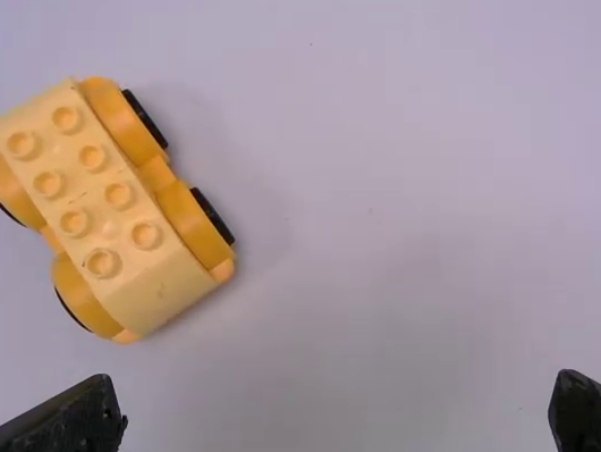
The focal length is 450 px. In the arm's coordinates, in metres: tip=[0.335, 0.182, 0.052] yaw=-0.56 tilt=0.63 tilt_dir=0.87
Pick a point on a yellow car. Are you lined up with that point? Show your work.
Yellow car: pixel (104, 208)
Going straight down, the gripper lands at: (313, 358)
Error right in the image: about -0.069 m
Error up in the image: about 0.052 m
Image right, in the arm's axes = (cos(yaw), sin(yaw)) = (cos(-0.56), sin(-0.56)) = (0.847, -0.531)
Image up, in the arm's axes = (-sin(yaw), cos(yaw)) = (0.531, 0.847)
Move = error right * image right + error up * image up = -0.069 * (0.847, -0.531) + 0.052 * (0.531, 0.847) = (-0.031, 0.081) m
New position = tip + move = (0.335, 0.182) + (-0.031, 0.081) = (0.304, 0.263) m
Length of the move = sqrt((-0.031)^2 + 0.081^2) = 0.087 m
Lined up (within 0.02 m)? 0.087 >= 0.02, so no
